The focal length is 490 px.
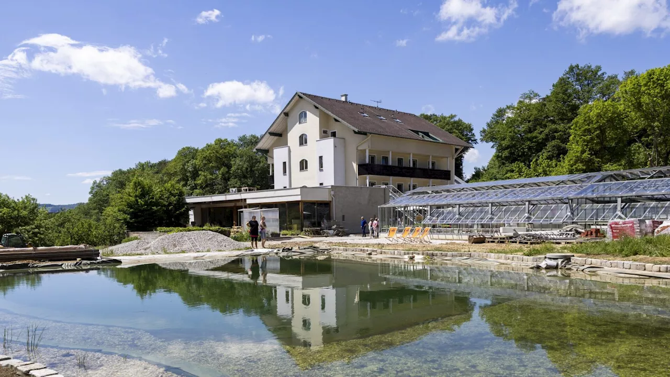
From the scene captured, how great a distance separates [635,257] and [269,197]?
24491mm

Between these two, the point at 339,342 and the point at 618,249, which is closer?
the point at 339,342

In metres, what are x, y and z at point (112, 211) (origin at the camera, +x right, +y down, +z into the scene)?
(-15.79, 1.65, 34.97)

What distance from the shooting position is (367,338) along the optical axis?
7.12 metres

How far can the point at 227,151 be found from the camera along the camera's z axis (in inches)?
2260

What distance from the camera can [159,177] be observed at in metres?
63.4

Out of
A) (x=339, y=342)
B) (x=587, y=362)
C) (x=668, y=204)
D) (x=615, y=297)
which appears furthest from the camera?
(x=668, y=204)

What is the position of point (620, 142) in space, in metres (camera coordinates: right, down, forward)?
(20.80, -3.34, 35.94)

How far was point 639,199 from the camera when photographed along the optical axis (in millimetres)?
22188

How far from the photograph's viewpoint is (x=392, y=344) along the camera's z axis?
677 centimetres

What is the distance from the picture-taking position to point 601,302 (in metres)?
9.31

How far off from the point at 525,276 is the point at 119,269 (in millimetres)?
12764

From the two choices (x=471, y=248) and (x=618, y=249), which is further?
(x=471, y=248)

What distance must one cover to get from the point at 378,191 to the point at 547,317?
28.2 meters

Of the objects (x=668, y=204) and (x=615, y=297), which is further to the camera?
(x=668, y=204)

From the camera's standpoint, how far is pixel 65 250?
1811 cm

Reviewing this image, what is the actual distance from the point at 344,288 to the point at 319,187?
2167cm

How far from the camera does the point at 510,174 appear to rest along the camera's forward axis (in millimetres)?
46500

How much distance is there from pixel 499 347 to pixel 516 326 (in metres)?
1.24

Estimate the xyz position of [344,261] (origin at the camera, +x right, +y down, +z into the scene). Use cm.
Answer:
(35, 275, 1869)

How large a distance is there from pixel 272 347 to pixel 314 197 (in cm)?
2623

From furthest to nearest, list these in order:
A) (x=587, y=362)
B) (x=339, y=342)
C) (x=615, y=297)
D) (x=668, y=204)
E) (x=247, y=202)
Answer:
(x=247, y=202)
(x=668, y=204)
(x=615, y=297)
(x=339, y=342)
(x=587, y=362)

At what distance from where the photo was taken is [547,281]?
12.1 meters
